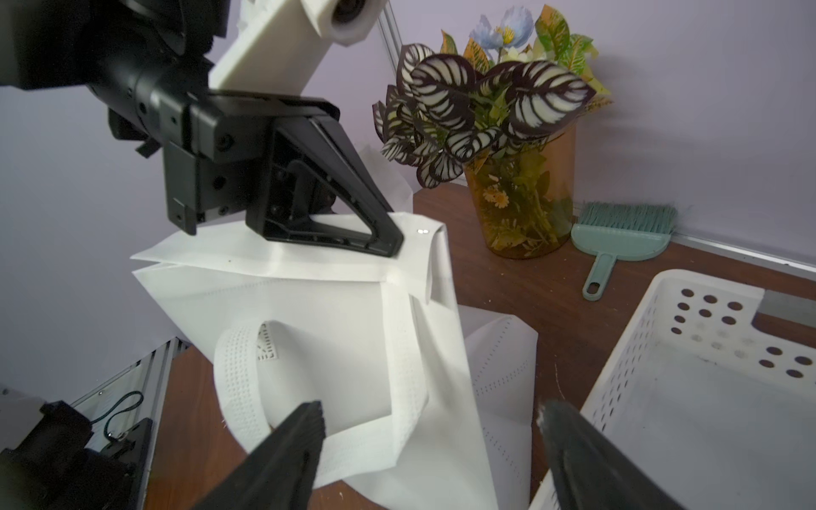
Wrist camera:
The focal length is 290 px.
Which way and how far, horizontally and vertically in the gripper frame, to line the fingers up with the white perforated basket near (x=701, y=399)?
23.9 cm to the right and 12.3 cm down
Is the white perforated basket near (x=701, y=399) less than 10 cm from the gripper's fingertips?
no
